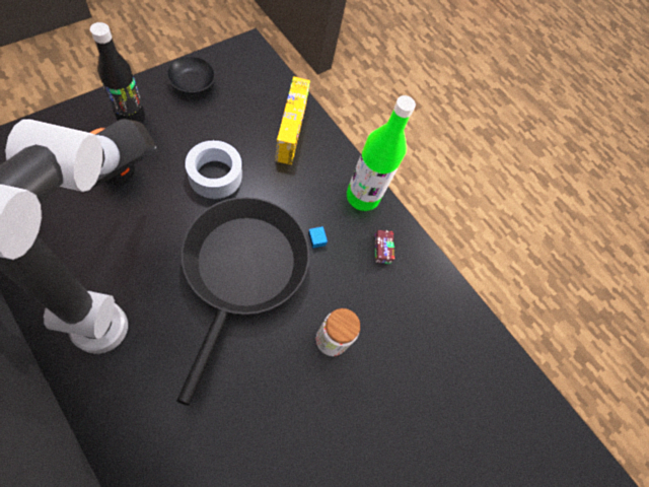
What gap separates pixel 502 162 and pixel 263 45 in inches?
52.60

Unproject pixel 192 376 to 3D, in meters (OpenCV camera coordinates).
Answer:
(-0.215, 0.216, 0.734)

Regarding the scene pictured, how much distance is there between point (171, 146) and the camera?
3.211ft

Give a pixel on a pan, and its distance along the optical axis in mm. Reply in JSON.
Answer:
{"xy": [240, 266], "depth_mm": 890}

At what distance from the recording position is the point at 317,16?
1.863m

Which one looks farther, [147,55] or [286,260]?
[147,55]

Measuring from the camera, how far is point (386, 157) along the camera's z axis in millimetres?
813

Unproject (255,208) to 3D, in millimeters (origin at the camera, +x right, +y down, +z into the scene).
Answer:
(-141, -71, 921)

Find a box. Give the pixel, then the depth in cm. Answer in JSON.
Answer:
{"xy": [384, 247], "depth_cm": 93.2}

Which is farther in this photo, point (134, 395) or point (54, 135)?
point (134, 395)

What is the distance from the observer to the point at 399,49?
2.245 meters

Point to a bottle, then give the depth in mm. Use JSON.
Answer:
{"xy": [380, 158], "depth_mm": 816}

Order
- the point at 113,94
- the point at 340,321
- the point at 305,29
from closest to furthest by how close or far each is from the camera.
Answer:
1. the point at 340,321
2. the point at 113,94
3. the point at 305,29

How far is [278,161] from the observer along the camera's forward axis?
1.003 meters

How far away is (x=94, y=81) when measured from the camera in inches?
74.53

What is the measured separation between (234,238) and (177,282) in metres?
0.138

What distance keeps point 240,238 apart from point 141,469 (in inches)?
17.11

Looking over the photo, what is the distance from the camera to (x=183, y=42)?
205.2 cm

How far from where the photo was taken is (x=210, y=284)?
2.840 ft

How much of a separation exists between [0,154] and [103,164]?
1.554 ft
